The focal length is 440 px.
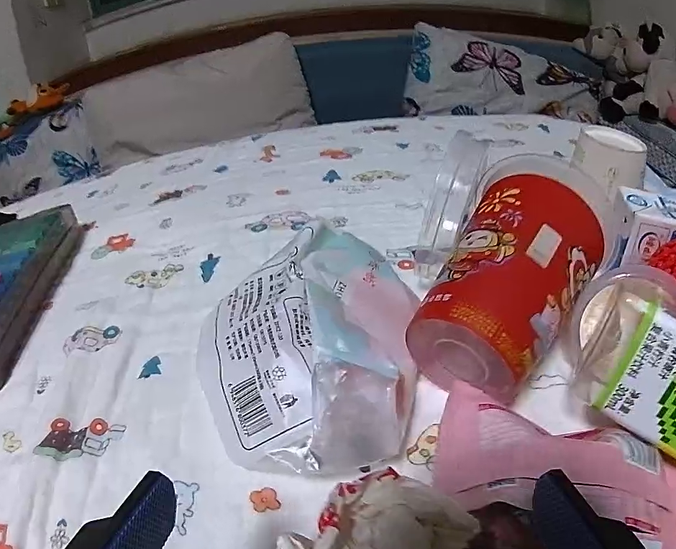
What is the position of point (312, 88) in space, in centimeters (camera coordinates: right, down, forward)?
(-7.2, -52.2, 115.9)

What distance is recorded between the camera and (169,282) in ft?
1.025

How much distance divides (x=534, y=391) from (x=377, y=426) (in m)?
0.088

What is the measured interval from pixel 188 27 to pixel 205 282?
1.810 metres

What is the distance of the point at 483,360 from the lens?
0.168 metres

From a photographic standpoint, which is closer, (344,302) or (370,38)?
(344,302)

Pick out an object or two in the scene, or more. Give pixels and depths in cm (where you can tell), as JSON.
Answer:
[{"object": "red canister", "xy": [517, 292], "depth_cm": 17.3}, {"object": "clear plastic bag", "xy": [300, 356]}]

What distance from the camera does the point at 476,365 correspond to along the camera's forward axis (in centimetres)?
17.3

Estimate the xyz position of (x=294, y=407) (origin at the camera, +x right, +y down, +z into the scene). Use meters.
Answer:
(-0.017, 0.052, 0.168)

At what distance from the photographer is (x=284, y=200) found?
388 millimetres

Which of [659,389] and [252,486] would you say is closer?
[659,389]

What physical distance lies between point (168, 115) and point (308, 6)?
1.001m

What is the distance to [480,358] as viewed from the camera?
16.8cm

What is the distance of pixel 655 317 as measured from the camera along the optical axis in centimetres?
13.7

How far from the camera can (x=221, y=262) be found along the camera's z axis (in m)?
0.320

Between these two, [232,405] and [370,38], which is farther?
[370,38]

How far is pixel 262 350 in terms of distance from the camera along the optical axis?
0.619 feet

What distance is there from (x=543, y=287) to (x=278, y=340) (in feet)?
0.381
